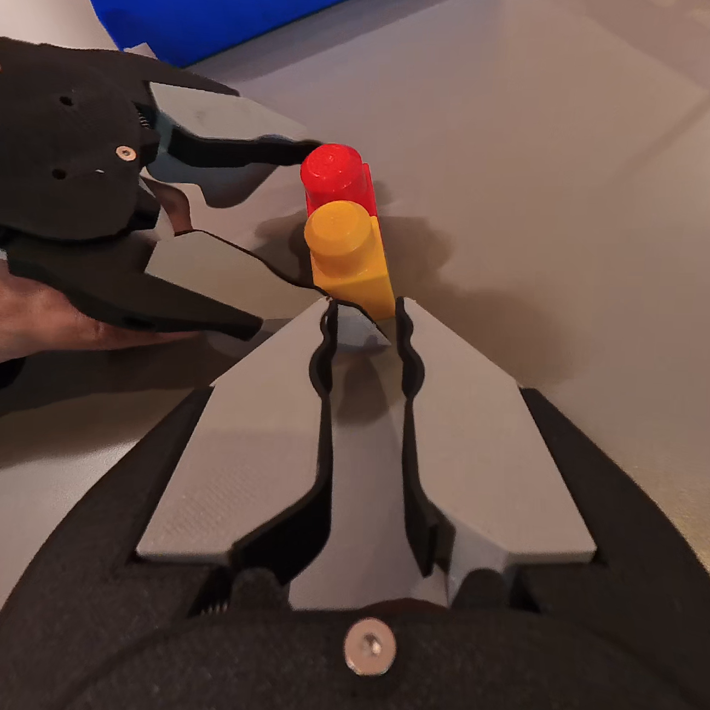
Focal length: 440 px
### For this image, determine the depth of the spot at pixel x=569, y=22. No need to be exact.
27 cm

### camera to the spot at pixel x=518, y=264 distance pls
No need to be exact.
21 cm

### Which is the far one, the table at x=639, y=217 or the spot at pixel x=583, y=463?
the table at x=639, y=217

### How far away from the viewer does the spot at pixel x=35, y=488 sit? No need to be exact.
22 cm

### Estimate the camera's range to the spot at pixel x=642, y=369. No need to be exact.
18 cm

